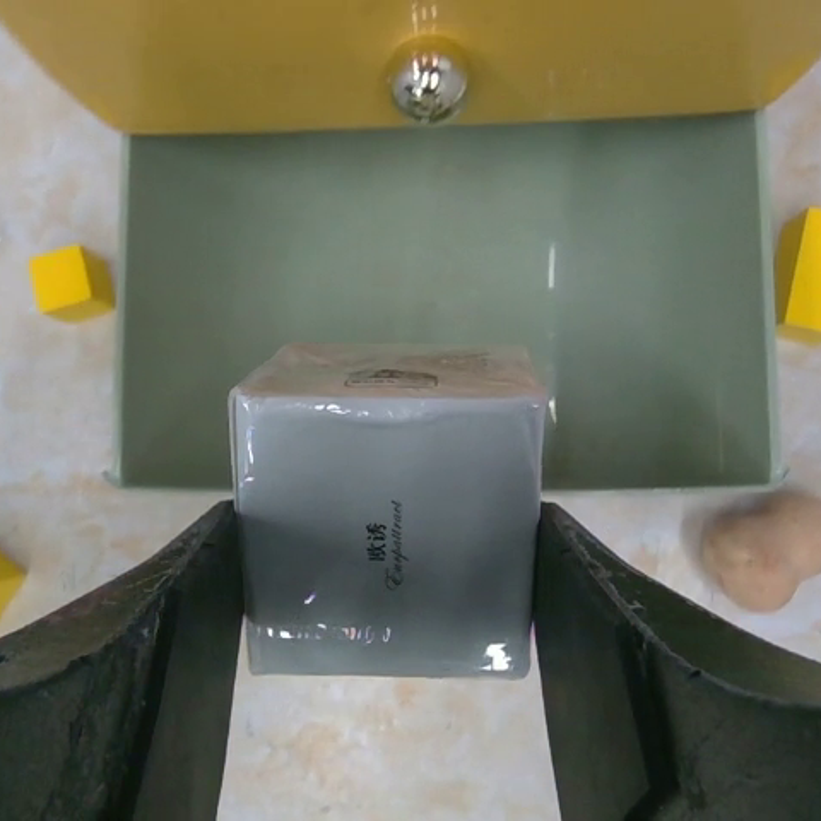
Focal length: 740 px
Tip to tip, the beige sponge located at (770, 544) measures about 5cm.
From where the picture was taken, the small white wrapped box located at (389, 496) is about 13cm away.
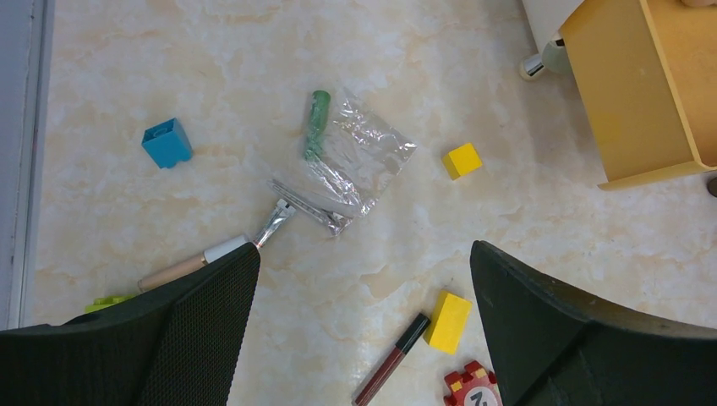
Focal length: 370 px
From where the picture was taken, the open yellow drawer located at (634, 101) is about 23cm away.
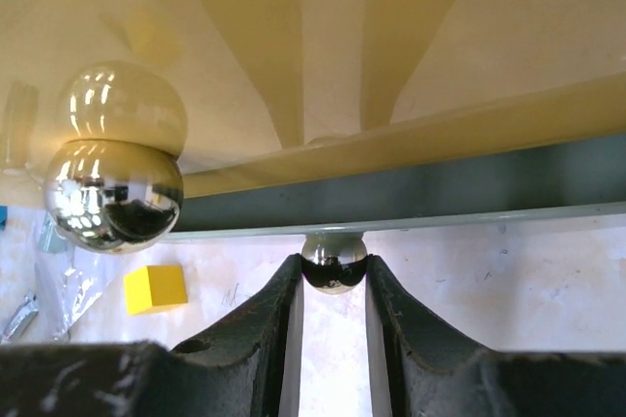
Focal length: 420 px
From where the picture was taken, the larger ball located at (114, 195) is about 8cm away.
